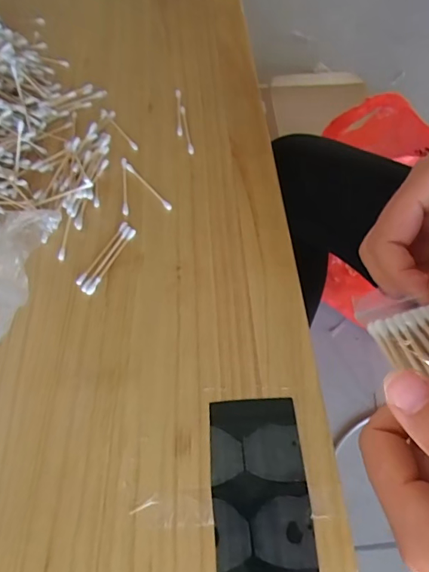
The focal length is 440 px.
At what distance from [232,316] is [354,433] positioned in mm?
531

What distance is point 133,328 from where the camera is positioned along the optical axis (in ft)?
1.15

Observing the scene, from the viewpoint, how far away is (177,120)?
47.8 cm

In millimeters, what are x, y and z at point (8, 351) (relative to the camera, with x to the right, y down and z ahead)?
(-158, 51, 339)

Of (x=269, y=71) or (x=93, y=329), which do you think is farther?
(x=269, y=71)

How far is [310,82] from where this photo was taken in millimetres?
1284

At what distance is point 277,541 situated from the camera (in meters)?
0.27

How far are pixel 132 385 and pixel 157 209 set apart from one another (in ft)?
0.55

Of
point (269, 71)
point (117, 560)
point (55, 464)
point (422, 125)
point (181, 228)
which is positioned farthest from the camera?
point (269, 71)

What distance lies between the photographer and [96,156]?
0.44 metres

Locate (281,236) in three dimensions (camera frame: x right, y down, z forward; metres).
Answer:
(0.059, -0.044, 0.392)

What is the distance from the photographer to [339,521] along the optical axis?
28.0 centimetres

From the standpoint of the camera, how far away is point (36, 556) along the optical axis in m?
0.27

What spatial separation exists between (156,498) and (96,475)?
0.04 m

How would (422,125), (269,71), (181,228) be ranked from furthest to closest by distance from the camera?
(269,71) > (422,125) > (181,228)

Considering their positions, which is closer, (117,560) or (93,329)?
(117,560)

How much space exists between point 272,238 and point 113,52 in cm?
34.6

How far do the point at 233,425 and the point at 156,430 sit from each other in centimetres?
5.3

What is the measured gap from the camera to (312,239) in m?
0.50

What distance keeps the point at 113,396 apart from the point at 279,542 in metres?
0.15

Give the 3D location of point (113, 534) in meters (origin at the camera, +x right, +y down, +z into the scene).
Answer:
(-0.063, 0.155, 0.277)

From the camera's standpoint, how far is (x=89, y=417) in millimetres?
315

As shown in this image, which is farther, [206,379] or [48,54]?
[48,54]
